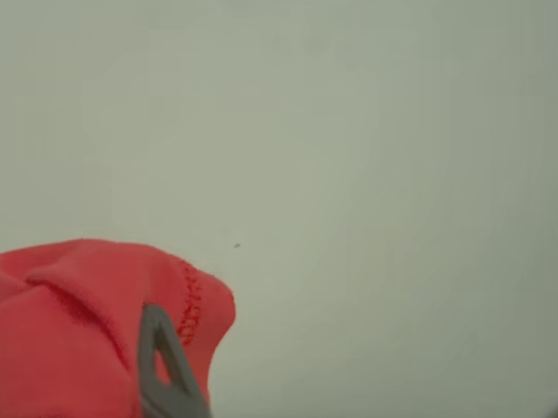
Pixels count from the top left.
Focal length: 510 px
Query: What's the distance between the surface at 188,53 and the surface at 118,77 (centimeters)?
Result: I get 5.2 cm.
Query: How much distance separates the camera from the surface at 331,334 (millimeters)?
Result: It's about 572 mm away.
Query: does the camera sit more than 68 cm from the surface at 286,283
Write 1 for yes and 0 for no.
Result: 0
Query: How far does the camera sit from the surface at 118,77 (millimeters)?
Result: The depth is 359 mm.
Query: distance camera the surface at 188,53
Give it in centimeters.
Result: Around 37.4 cm.
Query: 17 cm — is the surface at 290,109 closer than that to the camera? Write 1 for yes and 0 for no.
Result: 0
